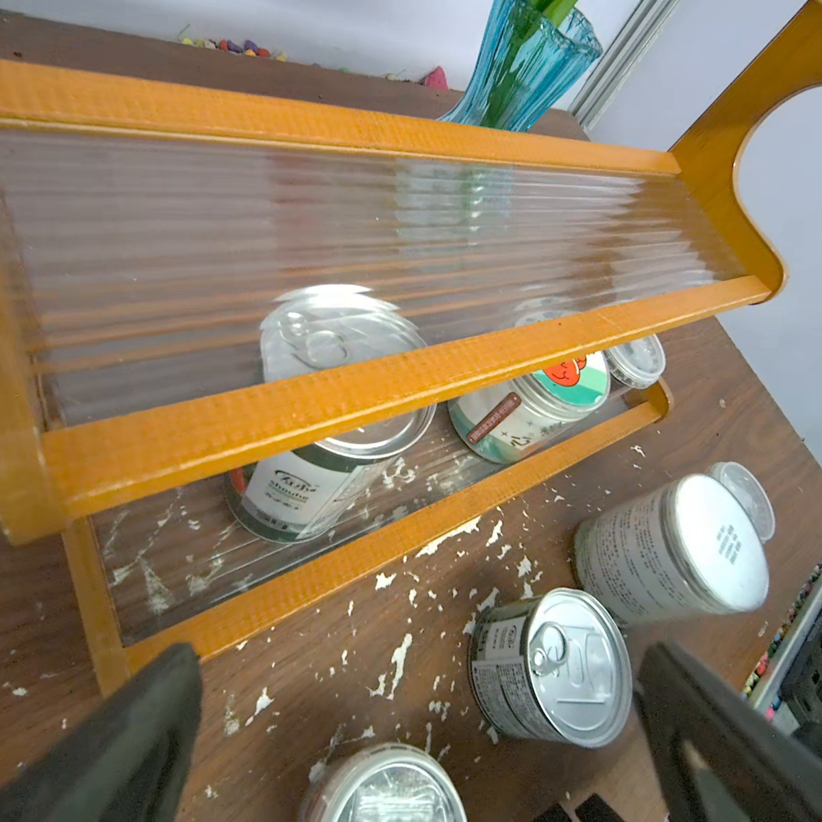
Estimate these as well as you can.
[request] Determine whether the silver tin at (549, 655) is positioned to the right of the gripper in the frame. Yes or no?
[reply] yes
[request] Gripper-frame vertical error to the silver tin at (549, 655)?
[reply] down by 5.6 inches
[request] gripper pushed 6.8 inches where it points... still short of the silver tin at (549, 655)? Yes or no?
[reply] no
